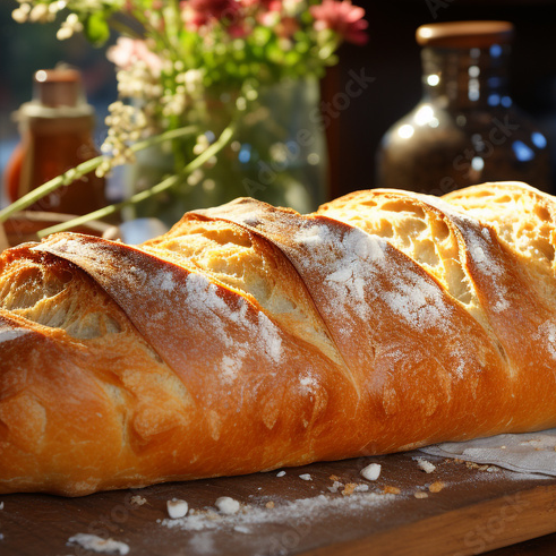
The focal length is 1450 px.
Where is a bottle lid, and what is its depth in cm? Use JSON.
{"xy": [465, 34], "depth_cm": 76.9}
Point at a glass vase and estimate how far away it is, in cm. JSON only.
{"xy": [246, 160], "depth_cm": 83.2}
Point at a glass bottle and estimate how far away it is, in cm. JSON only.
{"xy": [463, 117], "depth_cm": 77.4}
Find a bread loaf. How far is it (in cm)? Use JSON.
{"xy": [324, 340], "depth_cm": 58.8}
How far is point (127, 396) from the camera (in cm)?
55.8
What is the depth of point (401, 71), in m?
1.023
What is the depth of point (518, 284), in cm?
62.0
